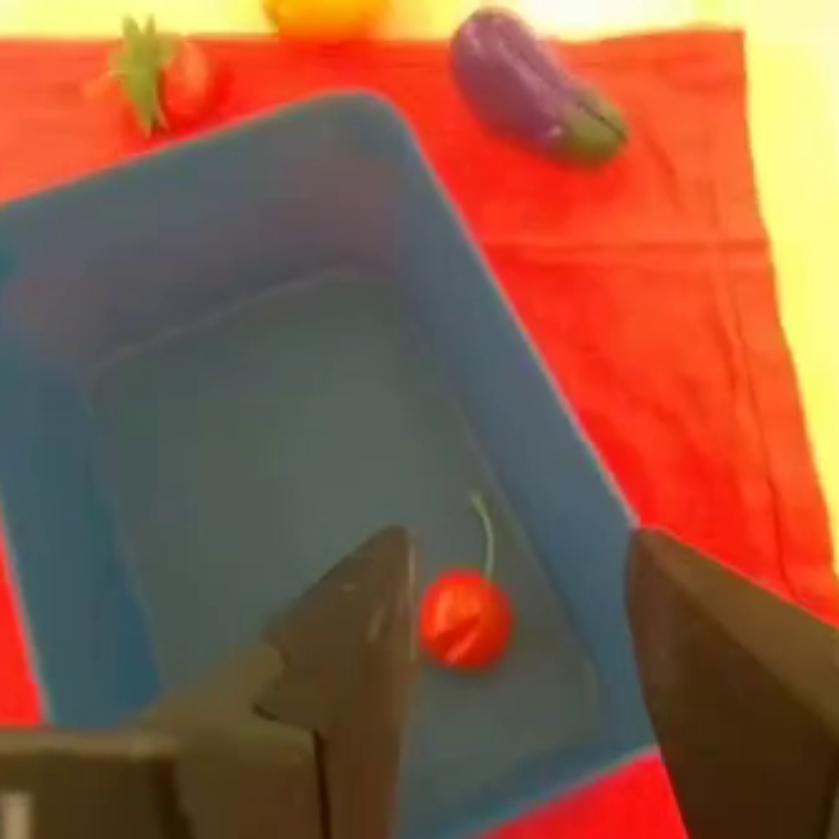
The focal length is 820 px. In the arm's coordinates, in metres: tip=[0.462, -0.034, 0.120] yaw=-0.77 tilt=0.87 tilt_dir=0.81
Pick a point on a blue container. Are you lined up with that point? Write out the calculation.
Blue container: pixel (257, 378)
Where the gripper would land if lowered vertically: (475, 744)
Error right in the picture ≈ -0.069 m
Error up in the picture ≈ 0.111 m
Picture right, in the arm's axes = (cos(yaw), sin(yaw)) = (cos(-0.77), sin(-0.77)) = (0.718, -0.696)
Picture up, in the arm's axes = (-sin(yaw), cos(yaw)) = (0.696, 0.718)
Move = error right * picture right + error up * picture up = -0.069 * (0.718, -0.696) + 0.111 * (0.696, 0.718) = (0.028, 0.128) m
New position = tip + move = (0.462, -0.034) + (0.028, 0.128) = (0.490, 0.094) m
Distance to move = sqrt(0.028^2 + 0.128^2) = 0.131 m
Lined up (within 0.02 m)? 0.131 >= 0.02, so no
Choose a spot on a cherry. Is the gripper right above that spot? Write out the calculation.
Cherry: pixel (465, 614)
Where the gripper would land if lowered vertically: (475, 744)
Error right in the picture ≈ -0.003 m
Error up in the picture ≈ 0.029 m
Picture right, in the arm's axes = (cos(yaw), sin(yaw)) = (cos(-0.77), sin(-0.77)) = (0.718, -0.696)
Picture up, in the arm's axes = (-sin(yaw), cos(yaw)) = (0.696, 0.718)
Move = error right * picture right + error up * picture up = -0.003 * (0.718, -0.696) + 0.029 * (0.696, 0.718) = (0.018, 0.023) m
New position = tip + move = (0.462, -0.034) + (0.018, 0.023) = (0.480, -0.011) m
Distance to move = sqrt(0.018^2 + 0.023^2) = 0.029 m
Lined up (within 0.02 m)? 0.029 >= 0.02, so no
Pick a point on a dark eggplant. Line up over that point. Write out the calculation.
Dark eggplant: pixel (531, 101)
Where the gripper would land if lowered vertically: (475, 744)
Error right in the picture ≈ 0.022 m
Error up in the picture ≈ 0.209 m
Picture right, in the arm's axes = (cos(yaw), sin(yaw)) = (cos(-0.77), sin(-0.77)) = (0.718, -0.696)
Picture up, in the arm's axes = (-sin(yaw), cos(yaw)) = (0.696, 0.718)
Move = error right * picture right + error up * picture up = 0.022 * (0.718, -0.696) + 0.209 * (0.696, 0.718) = (0.161, 0.135) m
New position = tip + move = (0.462, -0.034) + (0.161, 0.135) = (0.623, 0.101) m
Distance to move = sqrt(0.161^2 + 0.135^2) = 0.210 m
Lined up to begin with (within 0.02 m)? 0.210 >= 0.02, so no
